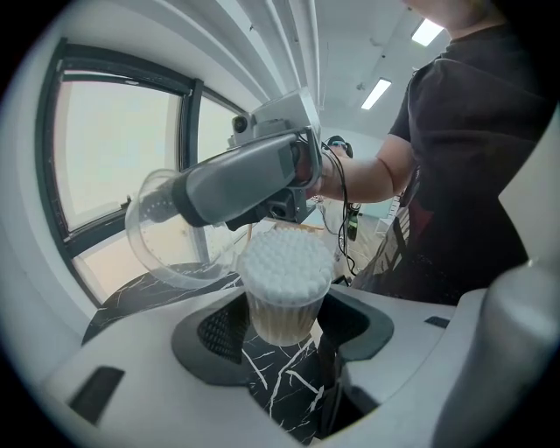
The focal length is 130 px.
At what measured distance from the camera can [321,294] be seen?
2.73 inches

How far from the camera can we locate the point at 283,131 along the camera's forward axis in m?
0.101

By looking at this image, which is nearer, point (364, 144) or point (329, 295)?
point (329, 295)

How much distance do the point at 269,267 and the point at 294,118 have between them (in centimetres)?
12.6

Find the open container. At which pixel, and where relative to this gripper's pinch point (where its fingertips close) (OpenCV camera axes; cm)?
(282, 316), offset (-0.8, 0.6, -3.6)

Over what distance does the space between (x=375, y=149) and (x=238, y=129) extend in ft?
14.904

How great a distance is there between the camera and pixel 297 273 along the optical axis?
0.074m

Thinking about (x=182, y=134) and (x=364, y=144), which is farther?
(x=364, y=144)

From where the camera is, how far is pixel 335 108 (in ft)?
9.399

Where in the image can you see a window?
[115,150]

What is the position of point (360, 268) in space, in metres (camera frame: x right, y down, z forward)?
(1.109, 0.637, 1.663)

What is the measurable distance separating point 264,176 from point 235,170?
21 mm

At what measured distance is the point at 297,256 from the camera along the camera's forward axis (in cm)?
8.2

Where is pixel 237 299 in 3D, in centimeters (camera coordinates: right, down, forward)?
(-3.1, 5.3, 8.2)

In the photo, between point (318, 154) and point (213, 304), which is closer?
point (213, 304)

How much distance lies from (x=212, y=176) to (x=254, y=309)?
3.47 inches

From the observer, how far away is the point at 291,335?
0.281ft

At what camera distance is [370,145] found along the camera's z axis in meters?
3.076

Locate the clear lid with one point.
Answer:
[167,237]

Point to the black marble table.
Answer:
(289, 386)

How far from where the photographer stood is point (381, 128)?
2762 millimetres
